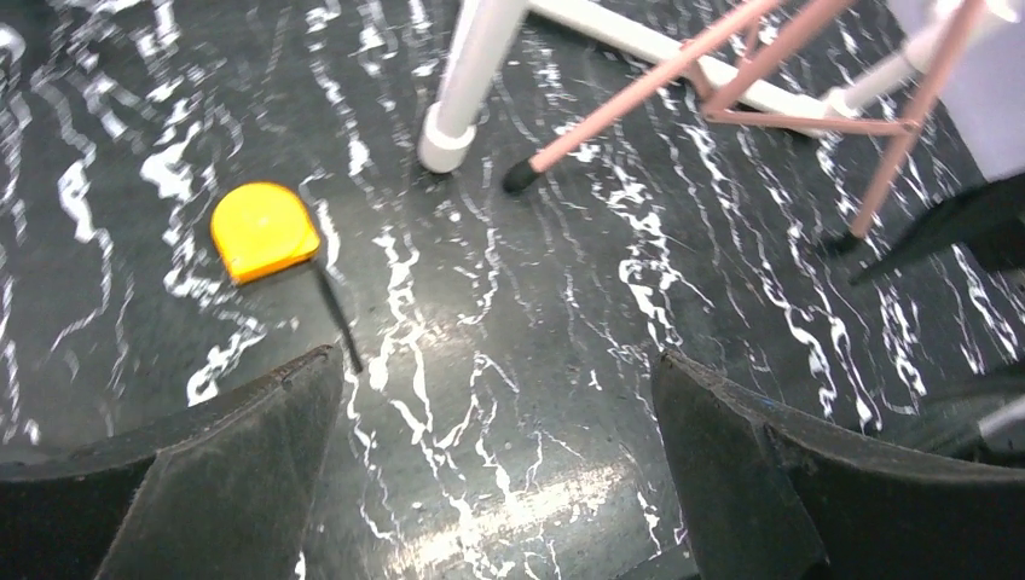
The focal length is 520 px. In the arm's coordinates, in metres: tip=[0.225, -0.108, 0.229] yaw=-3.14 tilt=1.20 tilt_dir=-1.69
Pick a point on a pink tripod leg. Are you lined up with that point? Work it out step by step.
Pink tripod leg: at (582, 133)
Going straight down, the gripper lands at: (395, 415)
Error right in the picture ≈ 0.111 m
Error up in the picture ≈ 0.198 m
Picture right, in the arm's axes = (cos(yaw), sin(yaw)) = (cos(-3.14), sin(-3.14)) = (-1.000, -0.002)
Picture up, in the arm's axes = (-sin(yaw), cos(yaw)) = (0.002, -1.000)
Move = error right · picture right + error up · picture up = 0.111 · (-1.000, -0.002) + 0.198 · (0.002, -1.000) = (-0.111, -0.198) m
Target = tip + move = (0.225, -0.108) + (-0.111, -0.198) = (0.114, -0.306) m
Distance to move = √((-0.111)² + (-0.198)²) = 0.227 m
Lined up (within 0.02 m)? 0.227 ≥ 0.02, so no
